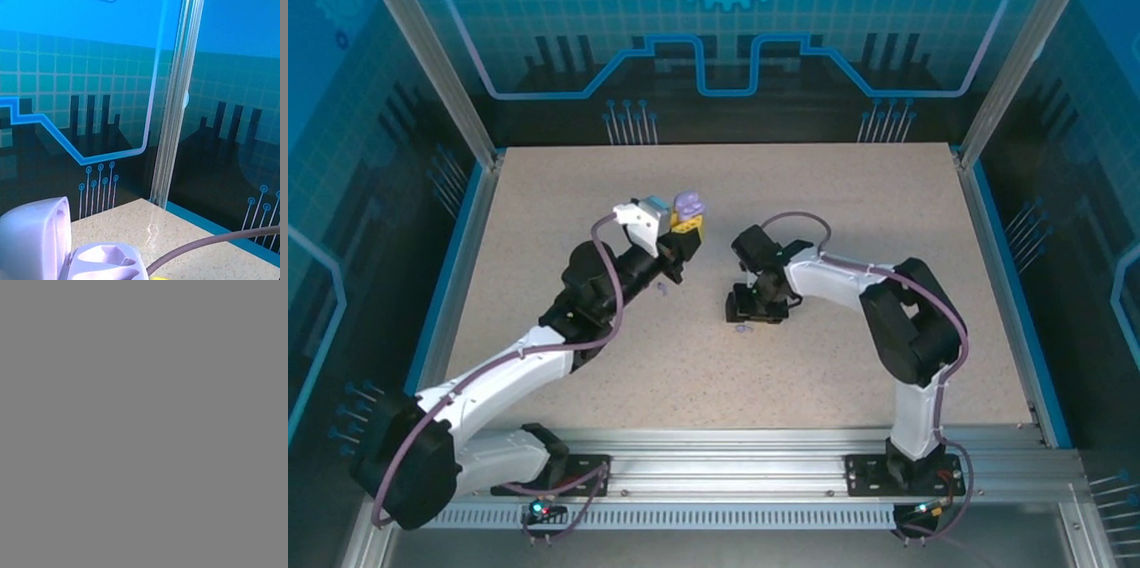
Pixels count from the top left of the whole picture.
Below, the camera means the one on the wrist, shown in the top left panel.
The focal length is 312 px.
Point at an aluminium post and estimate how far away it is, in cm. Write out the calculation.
Location: (172, 102)
Edge pixels: (166, 96), (187, 100)
Apparent size = sqrt((187 - 166)^2 + (100 - 96)^2) = 21 px
Physical size: about 5.3 cm
Depth = focal length * physical size / apparent size = 312 * 5.3 / 21 = 78.7 cm
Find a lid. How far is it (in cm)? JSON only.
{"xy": [30, 250], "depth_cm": 5.8}
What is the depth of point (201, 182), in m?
0.828
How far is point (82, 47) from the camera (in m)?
0.605
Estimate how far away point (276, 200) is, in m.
0.690
